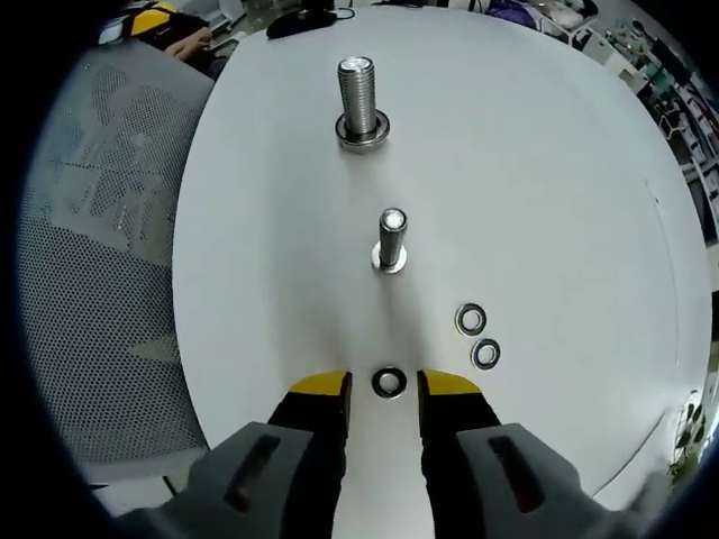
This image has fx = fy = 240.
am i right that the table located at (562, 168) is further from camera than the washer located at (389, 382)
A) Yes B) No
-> A
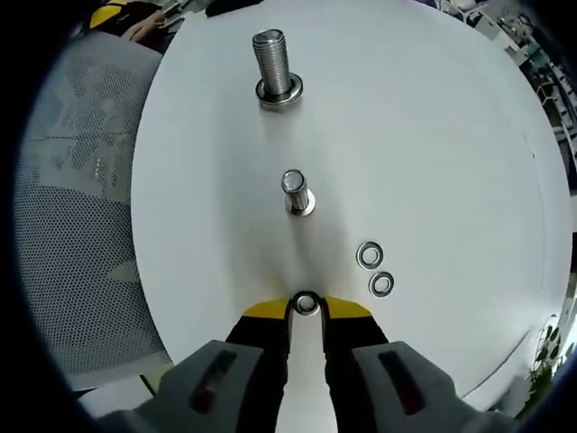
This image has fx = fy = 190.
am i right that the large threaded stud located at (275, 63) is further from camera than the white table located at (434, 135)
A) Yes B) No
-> B
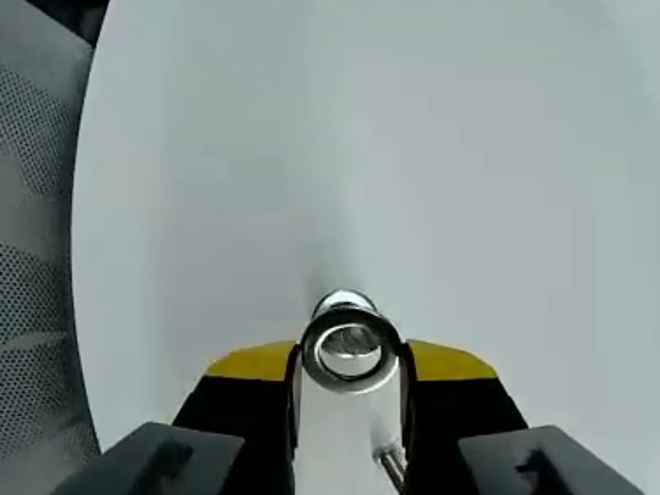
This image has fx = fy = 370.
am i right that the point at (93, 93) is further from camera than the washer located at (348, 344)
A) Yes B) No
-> A
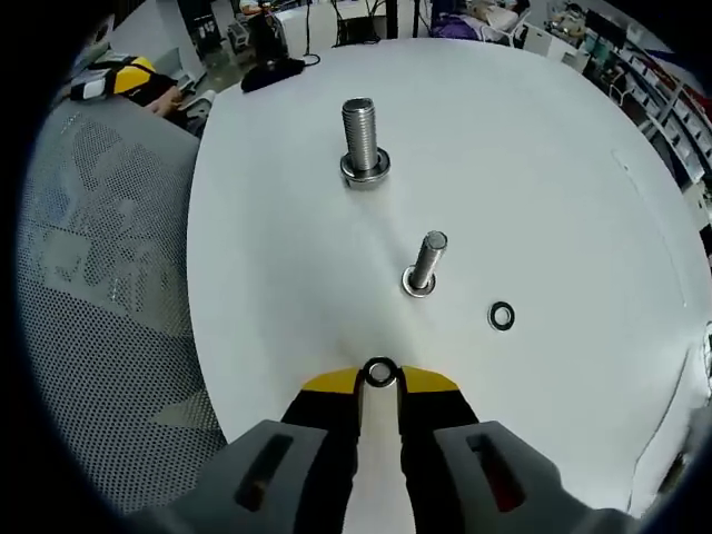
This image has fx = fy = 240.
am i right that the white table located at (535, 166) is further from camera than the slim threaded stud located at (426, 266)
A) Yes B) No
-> A
